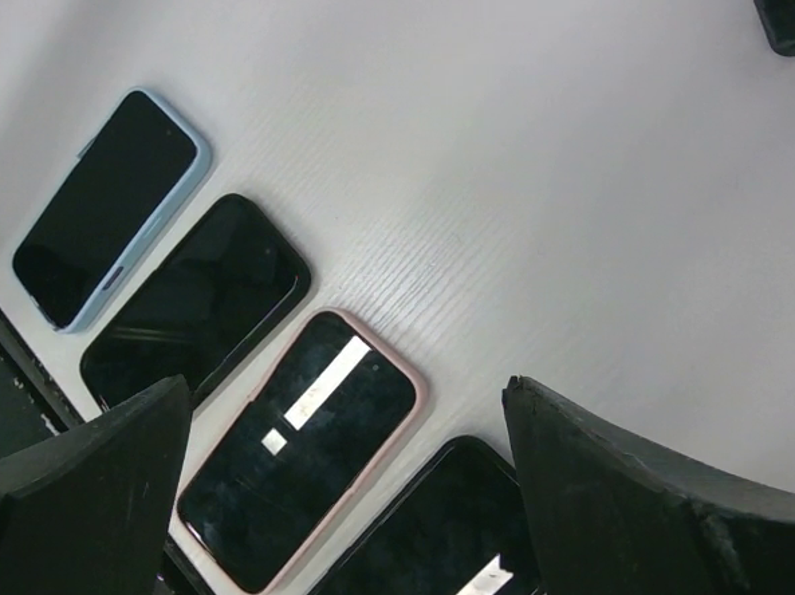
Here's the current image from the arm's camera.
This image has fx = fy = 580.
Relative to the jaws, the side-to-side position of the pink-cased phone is 0.2 centimeters left.
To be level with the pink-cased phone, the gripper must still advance 11.0 centimeters.
